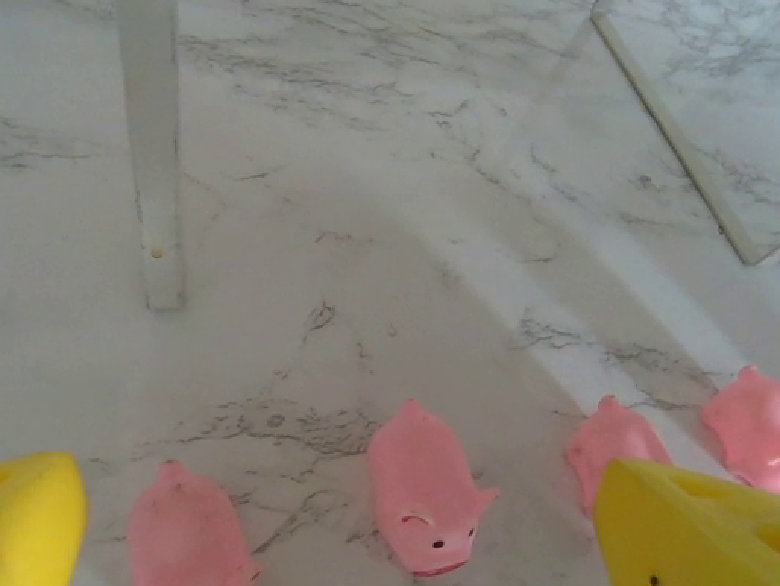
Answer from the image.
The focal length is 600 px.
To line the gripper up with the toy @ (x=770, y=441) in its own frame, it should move 15.3 cm to the right and 7.4 cm down.
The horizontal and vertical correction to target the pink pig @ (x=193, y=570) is 3.6 cm to the left and 5.6 cm down.
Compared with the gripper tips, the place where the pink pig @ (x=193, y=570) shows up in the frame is lower.
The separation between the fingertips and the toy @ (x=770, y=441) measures 19.3 cm.
